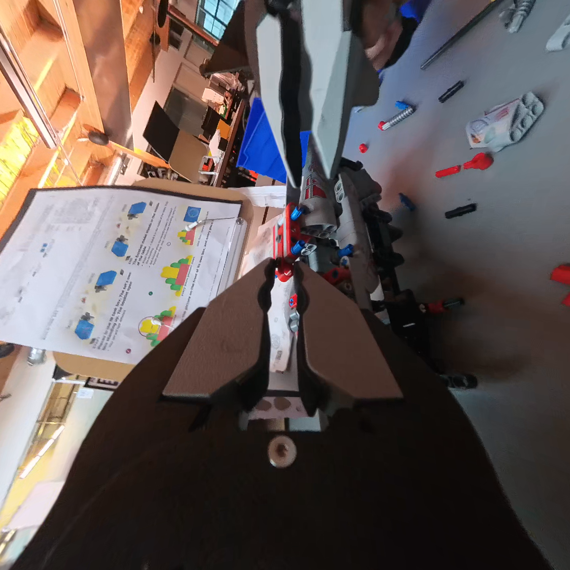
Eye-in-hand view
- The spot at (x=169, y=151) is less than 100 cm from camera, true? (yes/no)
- No.
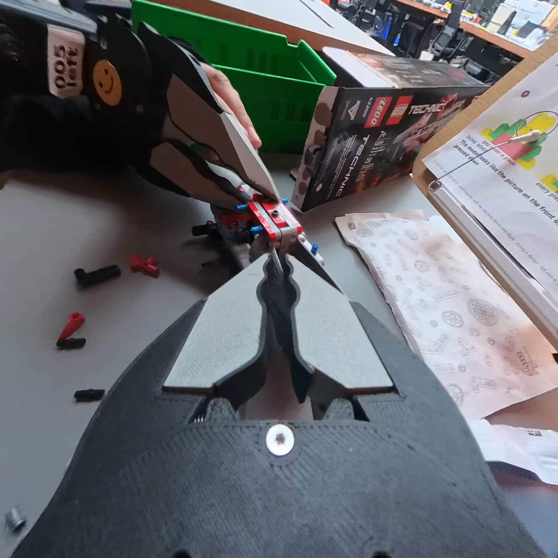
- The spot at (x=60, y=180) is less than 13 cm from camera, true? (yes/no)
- No.
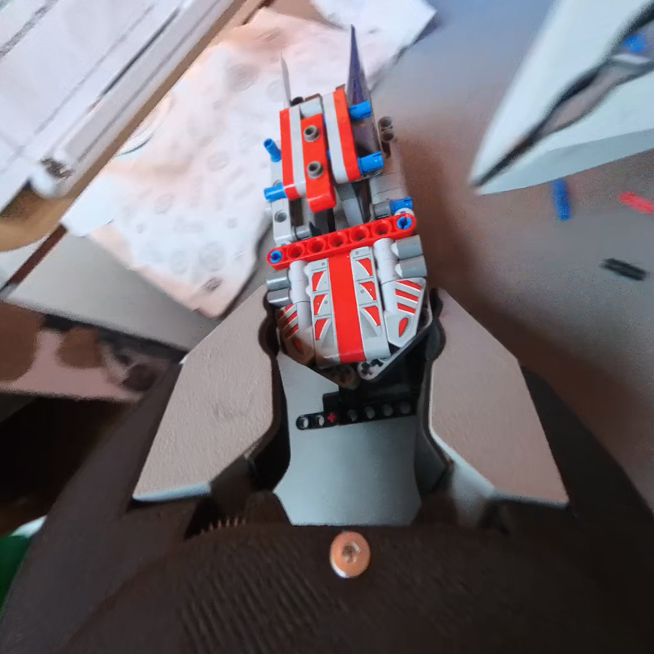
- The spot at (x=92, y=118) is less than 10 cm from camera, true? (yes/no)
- No.
